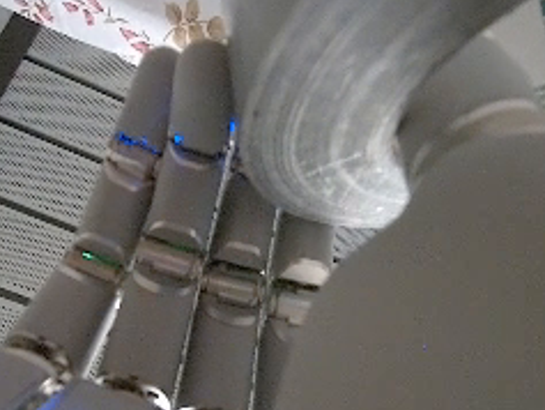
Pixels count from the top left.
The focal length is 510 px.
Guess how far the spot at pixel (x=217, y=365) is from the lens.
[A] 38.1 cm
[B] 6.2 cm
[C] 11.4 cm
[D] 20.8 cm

C

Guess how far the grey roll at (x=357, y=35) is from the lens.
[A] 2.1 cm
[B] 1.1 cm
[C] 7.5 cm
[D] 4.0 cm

C

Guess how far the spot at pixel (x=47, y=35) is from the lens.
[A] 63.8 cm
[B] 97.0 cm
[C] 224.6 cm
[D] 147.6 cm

D

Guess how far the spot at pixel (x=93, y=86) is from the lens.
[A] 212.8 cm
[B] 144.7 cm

B

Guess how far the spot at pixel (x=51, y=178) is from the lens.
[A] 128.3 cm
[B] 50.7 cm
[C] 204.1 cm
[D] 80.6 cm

A

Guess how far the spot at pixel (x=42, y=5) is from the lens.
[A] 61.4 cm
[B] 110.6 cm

A

